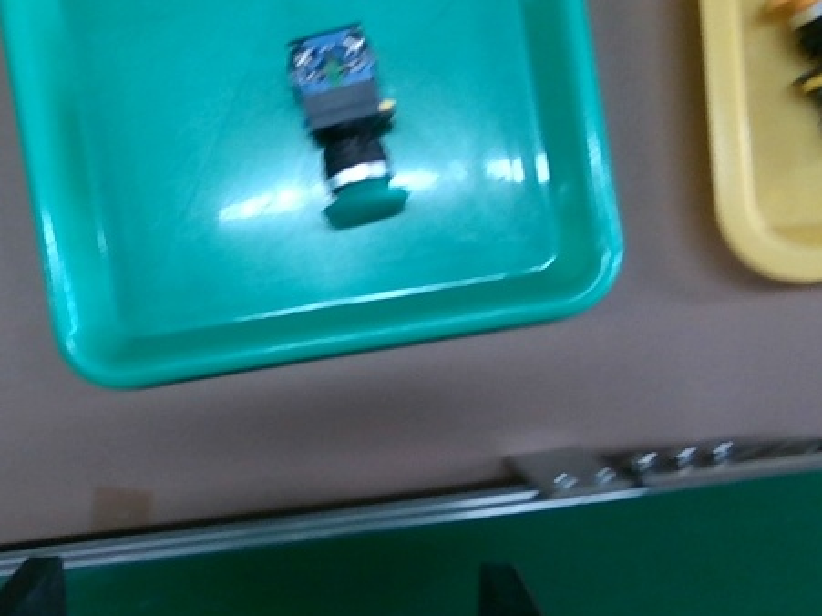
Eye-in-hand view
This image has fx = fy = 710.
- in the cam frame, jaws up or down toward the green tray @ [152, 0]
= up
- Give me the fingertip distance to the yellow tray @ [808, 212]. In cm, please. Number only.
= 29.7
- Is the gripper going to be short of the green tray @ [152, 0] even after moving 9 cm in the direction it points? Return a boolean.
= True
